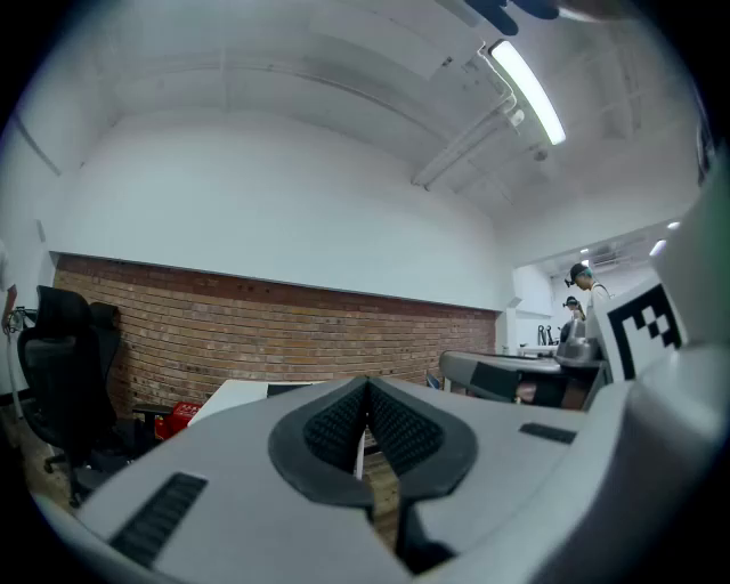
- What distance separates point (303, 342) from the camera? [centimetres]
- 116.6 cm from the camera.
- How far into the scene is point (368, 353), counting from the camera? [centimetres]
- Its depth is about 136.5 cm.
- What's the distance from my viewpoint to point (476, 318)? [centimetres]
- It's roughly 210.1 cm from the lens.
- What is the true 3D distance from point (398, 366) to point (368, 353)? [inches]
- It's about 13.2 in.
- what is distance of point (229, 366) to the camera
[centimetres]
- It's 91.9 cm away.
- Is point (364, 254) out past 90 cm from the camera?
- yes
